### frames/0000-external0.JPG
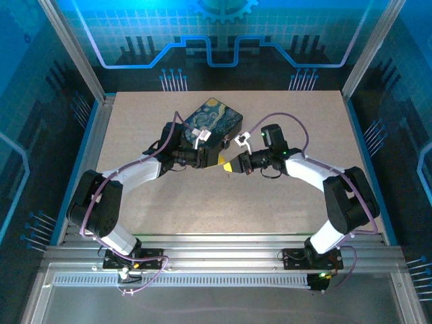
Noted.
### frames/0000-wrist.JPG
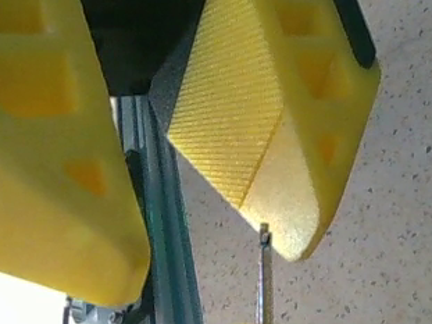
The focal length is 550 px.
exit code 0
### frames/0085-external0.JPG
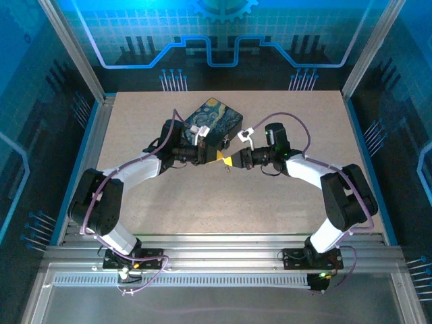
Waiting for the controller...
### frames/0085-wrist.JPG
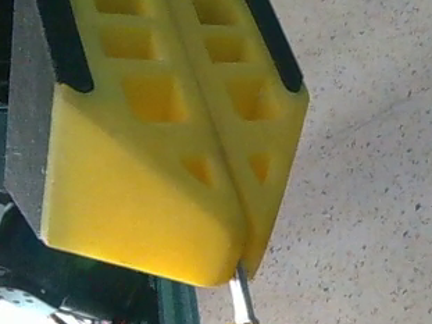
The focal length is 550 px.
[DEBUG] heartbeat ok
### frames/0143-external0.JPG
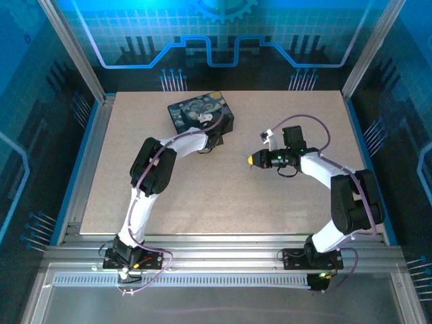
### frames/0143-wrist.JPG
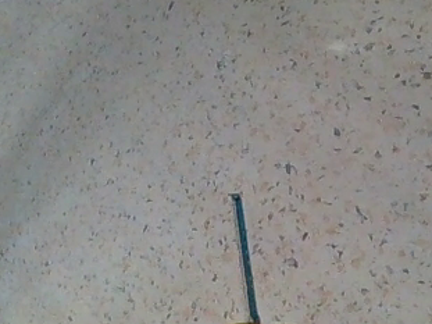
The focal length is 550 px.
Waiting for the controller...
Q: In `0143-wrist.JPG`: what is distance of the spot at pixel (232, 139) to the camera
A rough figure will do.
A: The camera is 25 cm from the spot at pixel (232, 139).
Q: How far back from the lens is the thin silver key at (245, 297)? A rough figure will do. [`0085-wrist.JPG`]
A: 9 cm from the camera.
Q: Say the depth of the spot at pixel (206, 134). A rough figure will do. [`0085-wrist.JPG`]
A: Maybe 9 cm.
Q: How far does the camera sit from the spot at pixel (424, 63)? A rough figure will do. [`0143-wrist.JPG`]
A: Looks like 19 cm.
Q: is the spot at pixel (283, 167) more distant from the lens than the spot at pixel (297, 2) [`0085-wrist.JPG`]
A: no
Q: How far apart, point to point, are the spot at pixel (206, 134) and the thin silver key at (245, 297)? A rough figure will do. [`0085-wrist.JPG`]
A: 3 cm
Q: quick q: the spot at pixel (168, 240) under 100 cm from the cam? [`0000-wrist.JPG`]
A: yes
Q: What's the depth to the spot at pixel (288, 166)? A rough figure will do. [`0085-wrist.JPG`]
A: Somewhere near 10 cm.
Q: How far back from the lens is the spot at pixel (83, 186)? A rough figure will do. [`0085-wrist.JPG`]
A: Estimated at 9 cm.
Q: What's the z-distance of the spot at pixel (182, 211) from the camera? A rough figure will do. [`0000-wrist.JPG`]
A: The spot at pixel (182, 211) sits about 46 cm away.
